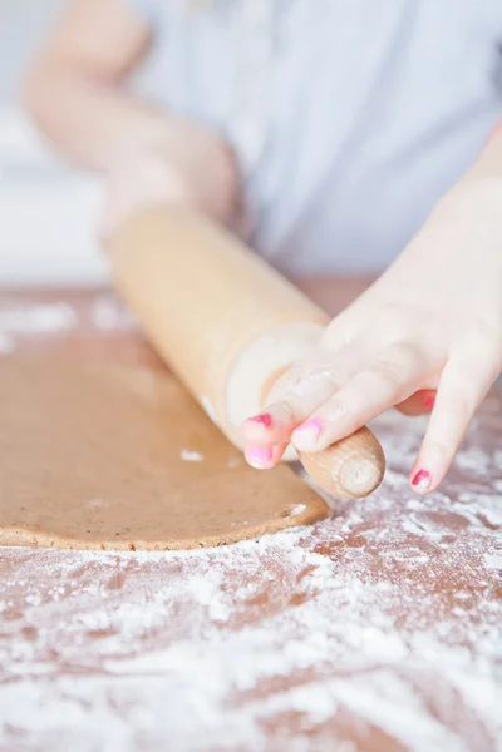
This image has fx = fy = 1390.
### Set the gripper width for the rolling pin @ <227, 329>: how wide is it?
Maybe 6.6 cm.

